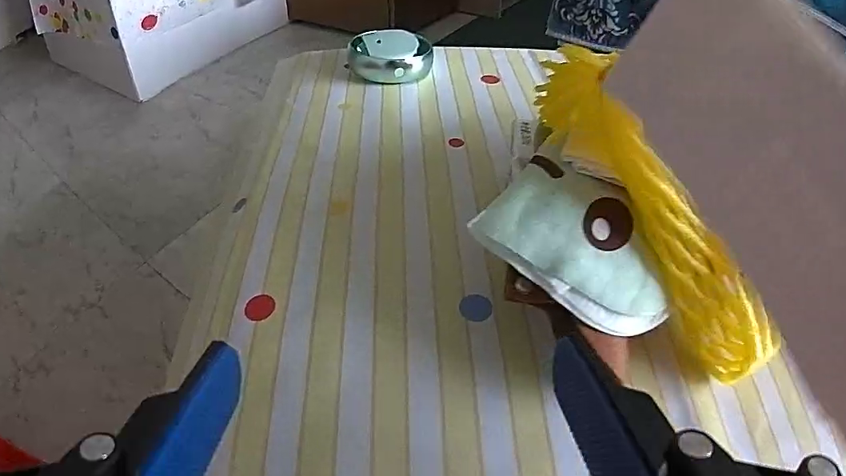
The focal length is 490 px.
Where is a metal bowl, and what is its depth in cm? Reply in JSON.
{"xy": [390, 55], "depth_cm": 36.1}
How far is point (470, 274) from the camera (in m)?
0.231
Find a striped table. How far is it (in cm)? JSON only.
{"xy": [397, 323], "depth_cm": 21.2}
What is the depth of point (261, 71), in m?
1.330
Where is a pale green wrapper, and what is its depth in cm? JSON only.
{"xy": [564, 251], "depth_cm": 17.9}
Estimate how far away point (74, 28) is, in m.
1.251
